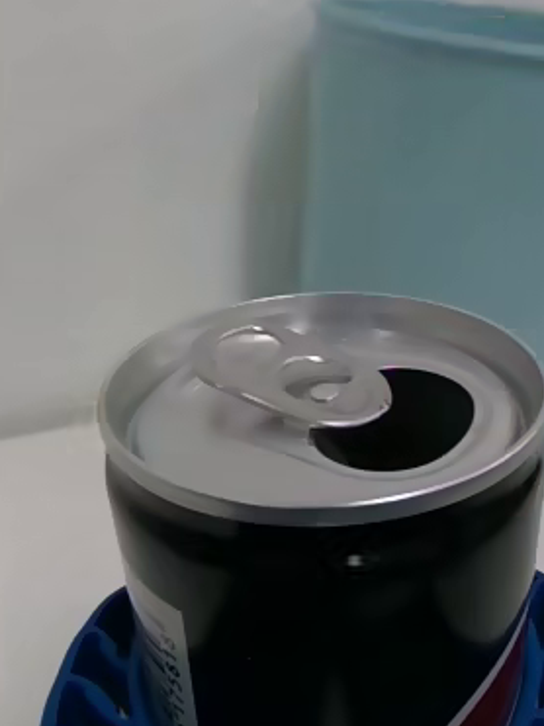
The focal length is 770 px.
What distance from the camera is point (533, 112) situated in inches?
10.30

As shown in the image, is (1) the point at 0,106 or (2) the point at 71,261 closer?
(1) the point at 0,106

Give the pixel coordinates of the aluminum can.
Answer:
(323, 582)

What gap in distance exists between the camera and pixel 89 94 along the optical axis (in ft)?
1.16

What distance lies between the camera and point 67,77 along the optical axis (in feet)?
1.14

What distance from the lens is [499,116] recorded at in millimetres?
264

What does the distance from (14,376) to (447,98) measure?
10.33 inches

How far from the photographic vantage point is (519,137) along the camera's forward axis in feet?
0.88

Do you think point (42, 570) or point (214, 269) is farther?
point (214, 269)

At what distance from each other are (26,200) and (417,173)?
189 mm

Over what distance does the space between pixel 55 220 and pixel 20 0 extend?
98 millimetres

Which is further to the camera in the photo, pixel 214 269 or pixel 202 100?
pixel 214 269

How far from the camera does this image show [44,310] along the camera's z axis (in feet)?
1.30

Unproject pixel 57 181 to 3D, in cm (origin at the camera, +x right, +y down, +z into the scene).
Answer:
(-10.0, -8.6, 36.8)

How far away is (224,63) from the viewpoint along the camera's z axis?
14.43 inches

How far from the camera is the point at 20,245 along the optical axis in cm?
37.8

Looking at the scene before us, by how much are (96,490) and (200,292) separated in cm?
11.6

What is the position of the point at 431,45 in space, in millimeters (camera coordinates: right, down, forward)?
(56, -111, 261)
